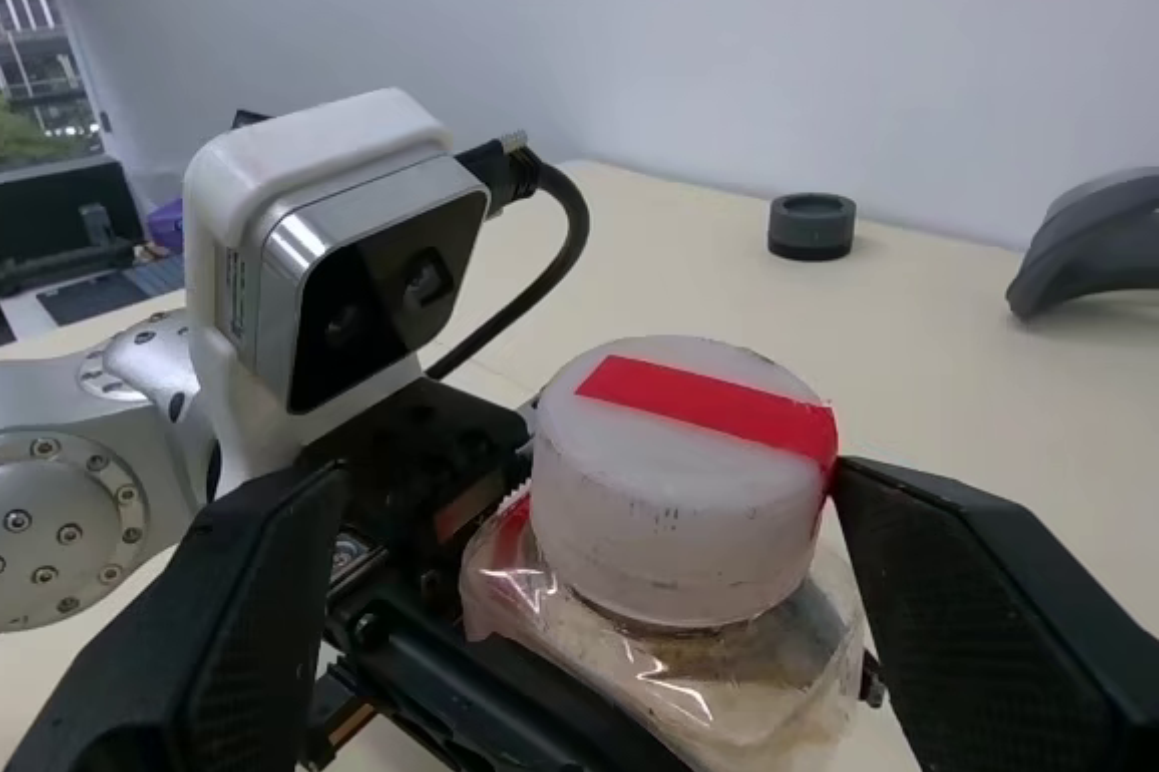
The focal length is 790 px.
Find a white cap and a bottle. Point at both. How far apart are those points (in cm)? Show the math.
White cap: pixel (674, 522), depth ≈ 9.3 cm
Bottle: pixel (652, 562), depth ≈ 9.6 cm
Gap across the image ≈ 0.6 cm
Depth gap = 9.6 - 9.3 = 0.3 cm
Distance = √(gap across the image² + depth gap²) = √(0.6² + 0.3²) = 0.7 cm
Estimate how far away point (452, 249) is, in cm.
13.6
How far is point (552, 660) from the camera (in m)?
0.12
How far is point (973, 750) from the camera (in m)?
0.07
